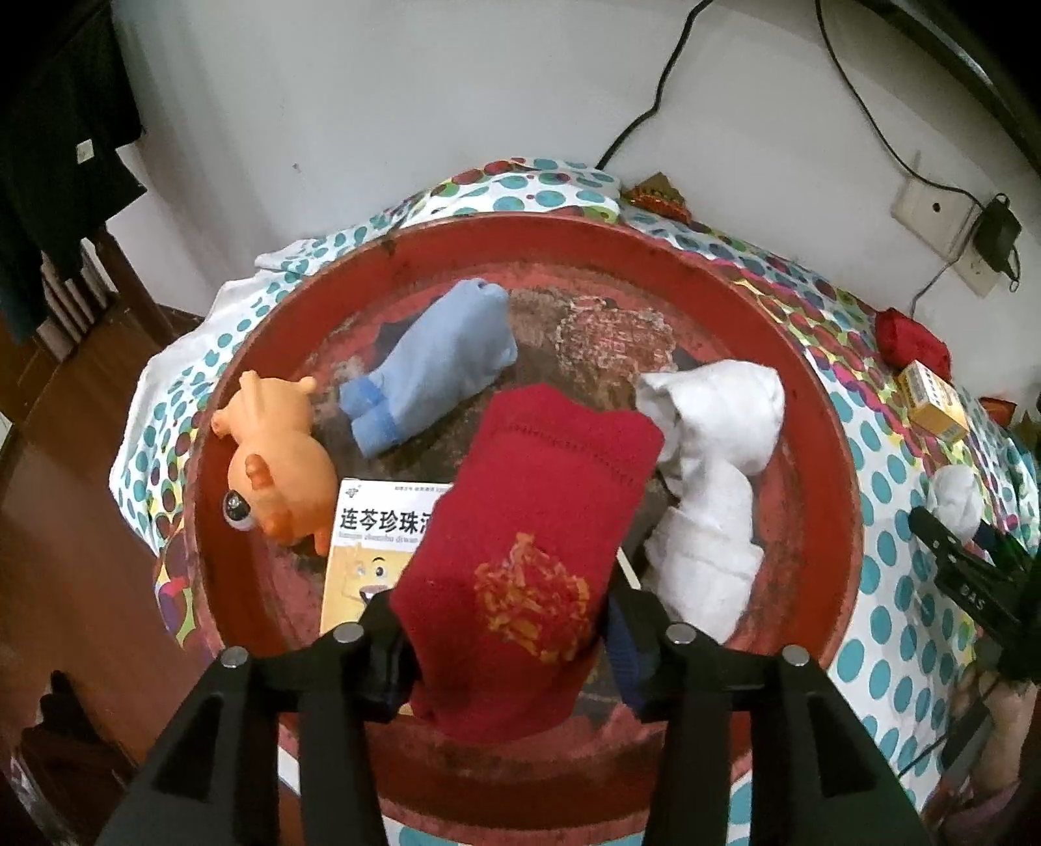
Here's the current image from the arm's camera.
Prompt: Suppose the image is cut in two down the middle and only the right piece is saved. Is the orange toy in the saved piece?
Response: no

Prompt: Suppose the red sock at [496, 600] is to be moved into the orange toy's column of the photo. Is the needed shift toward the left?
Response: yes

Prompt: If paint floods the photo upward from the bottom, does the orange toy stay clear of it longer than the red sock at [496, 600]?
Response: yes

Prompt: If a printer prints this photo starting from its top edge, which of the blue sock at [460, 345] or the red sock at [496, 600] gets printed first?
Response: the blue sock

